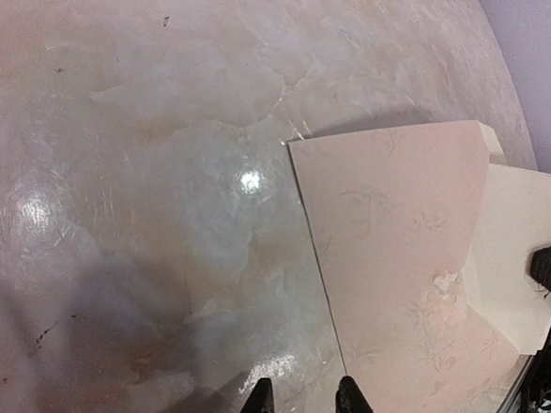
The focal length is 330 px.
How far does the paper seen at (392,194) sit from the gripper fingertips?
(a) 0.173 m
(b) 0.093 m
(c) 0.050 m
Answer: b
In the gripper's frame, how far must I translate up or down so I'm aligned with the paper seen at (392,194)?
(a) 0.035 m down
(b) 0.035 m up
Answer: b
